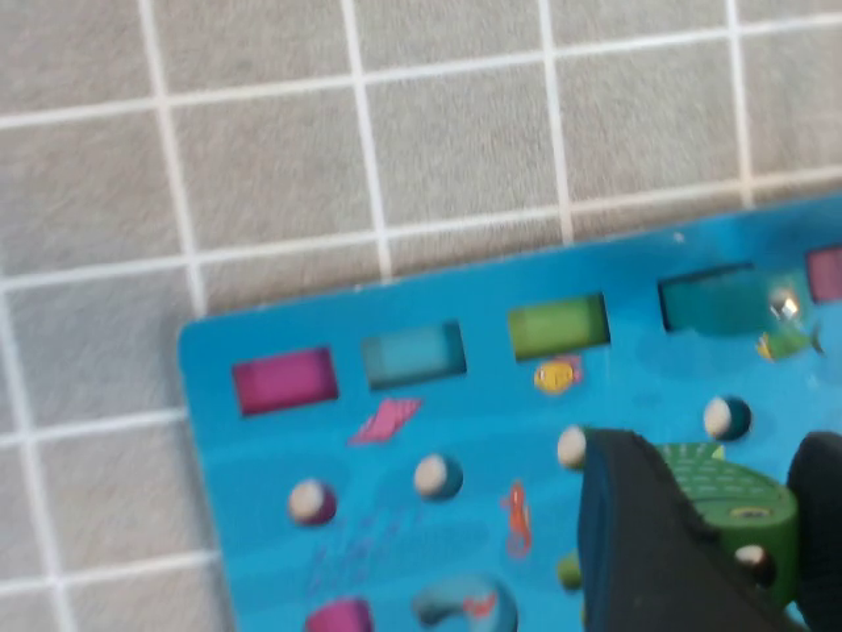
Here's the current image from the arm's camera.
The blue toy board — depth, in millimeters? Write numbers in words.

two hundred three millimetres

